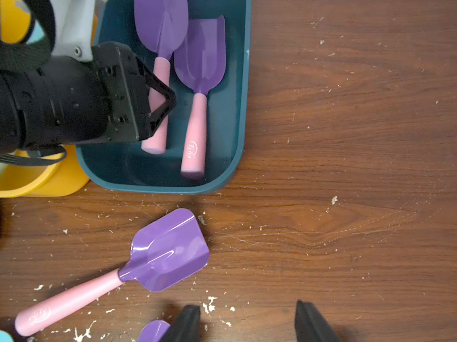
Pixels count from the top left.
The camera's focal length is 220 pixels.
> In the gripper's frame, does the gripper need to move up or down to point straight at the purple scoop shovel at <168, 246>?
Move the gripper down.
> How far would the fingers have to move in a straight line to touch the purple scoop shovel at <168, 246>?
The gap is 6.6 inches.
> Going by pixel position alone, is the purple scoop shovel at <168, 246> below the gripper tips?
No.
